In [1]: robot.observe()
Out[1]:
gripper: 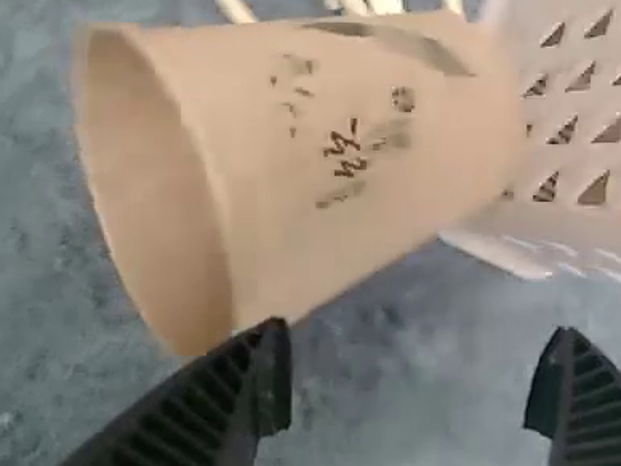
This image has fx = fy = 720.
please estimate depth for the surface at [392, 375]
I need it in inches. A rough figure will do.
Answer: 9 in
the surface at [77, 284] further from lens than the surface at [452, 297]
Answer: no
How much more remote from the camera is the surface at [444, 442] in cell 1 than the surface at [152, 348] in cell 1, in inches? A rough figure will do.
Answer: 2 in
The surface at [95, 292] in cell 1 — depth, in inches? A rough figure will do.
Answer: 7 in
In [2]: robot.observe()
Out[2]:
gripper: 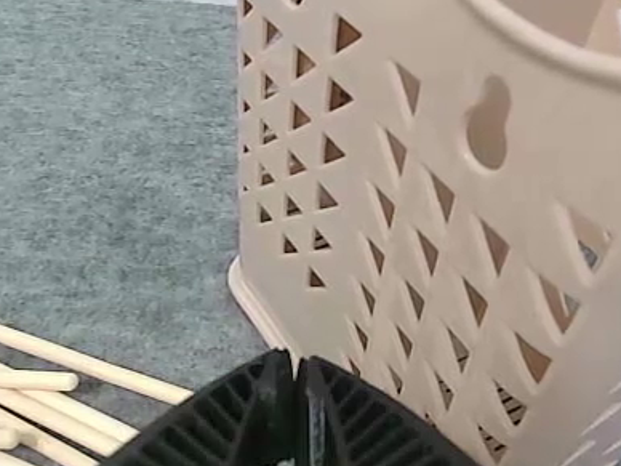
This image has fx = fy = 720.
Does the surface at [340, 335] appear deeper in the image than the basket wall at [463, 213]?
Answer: yes
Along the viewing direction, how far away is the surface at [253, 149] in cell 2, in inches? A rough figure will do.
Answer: 8 in
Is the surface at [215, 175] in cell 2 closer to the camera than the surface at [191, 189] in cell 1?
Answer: no
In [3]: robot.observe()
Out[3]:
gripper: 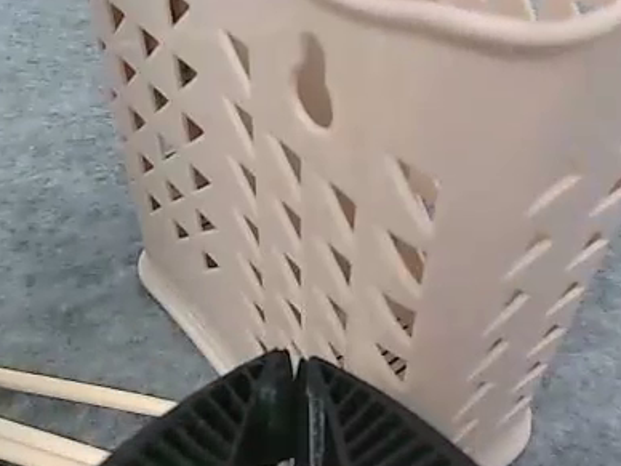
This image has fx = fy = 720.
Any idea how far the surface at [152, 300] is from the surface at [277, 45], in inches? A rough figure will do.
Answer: 6 in
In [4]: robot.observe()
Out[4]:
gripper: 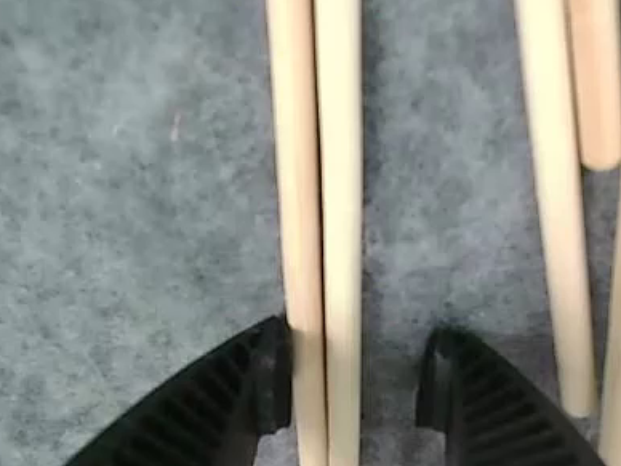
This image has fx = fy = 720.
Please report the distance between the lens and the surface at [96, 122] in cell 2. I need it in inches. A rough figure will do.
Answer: 13 in
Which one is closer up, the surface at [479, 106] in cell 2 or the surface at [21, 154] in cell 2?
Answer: the surface at [479, 106] in cell 2
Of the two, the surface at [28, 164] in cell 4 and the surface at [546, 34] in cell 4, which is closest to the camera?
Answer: the surface at [546, 34] in cell 4
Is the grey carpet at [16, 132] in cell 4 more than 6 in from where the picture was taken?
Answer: no
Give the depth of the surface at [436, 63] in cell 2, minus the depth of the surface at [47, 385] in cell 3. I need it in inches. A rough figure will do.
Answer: -4 in
